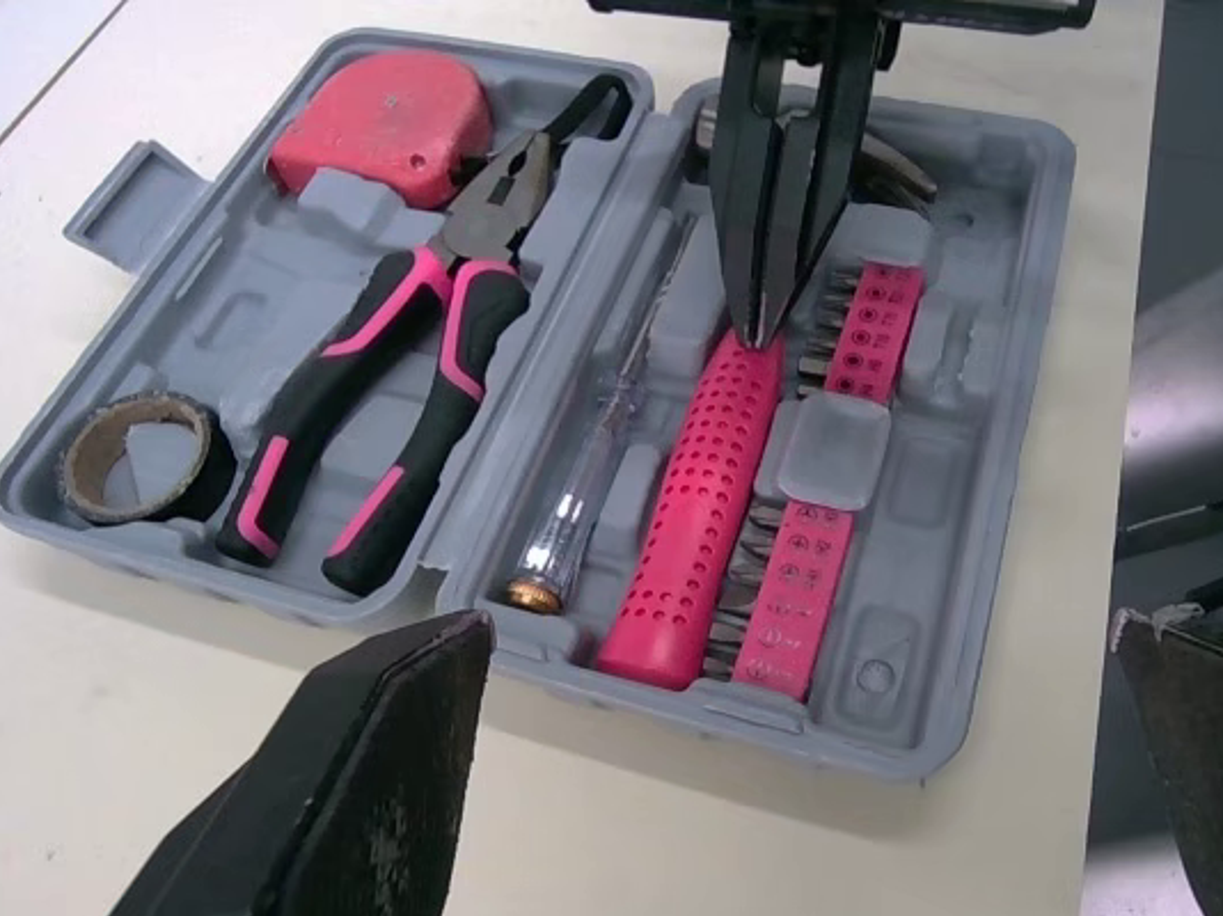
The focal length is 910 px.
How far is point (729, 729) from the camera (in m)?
0.18
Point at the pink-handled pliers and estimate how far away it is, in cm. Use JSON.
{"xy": [470, 351], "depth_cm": 23.6}
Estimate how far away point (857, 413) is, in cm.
21.7
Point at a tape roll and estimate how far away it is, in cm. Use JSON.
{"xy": [143, 452], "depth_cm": 23.7}
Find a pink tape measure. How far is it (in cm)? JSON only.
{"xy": [358, 140], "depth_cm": 27.3}
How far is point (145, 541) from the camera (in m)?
0.22
